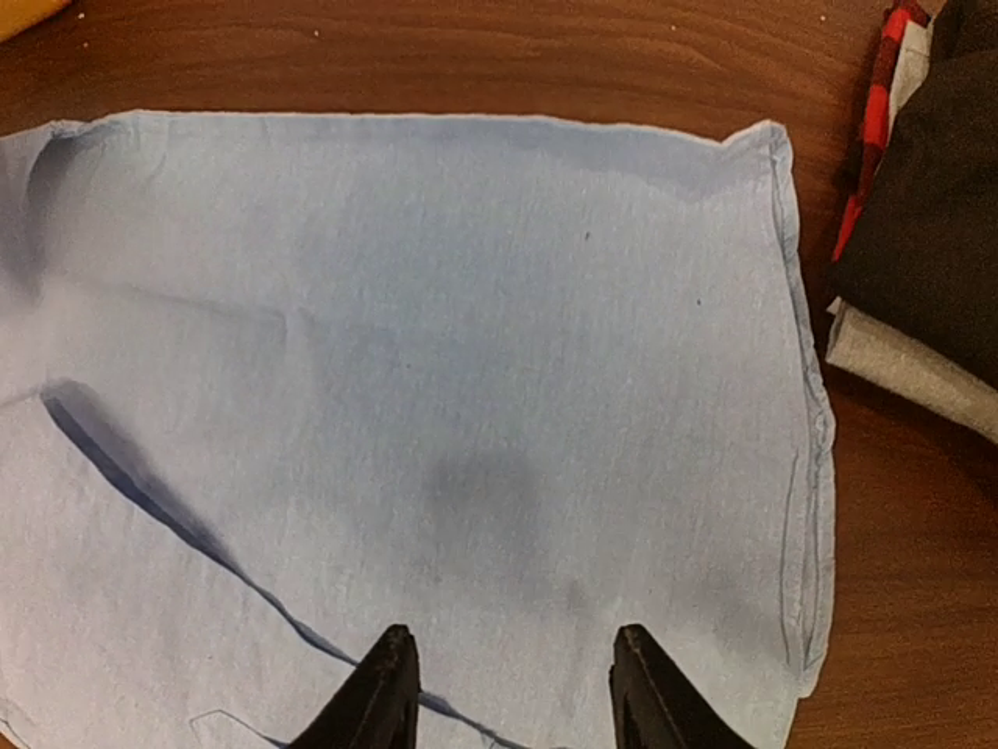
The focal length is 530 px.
1. left or right for the dark cloth located at 916,266
right
2. wrist cam: the dark cloth located at 916,266 above or below the jaws' center line, how far
(Unit: centimetres)
up: 6.5
3. How far must the jaws travel forward to reach the level of the dark cloth located at 916,266? (Unit: centimetres) Just the number.
7.1
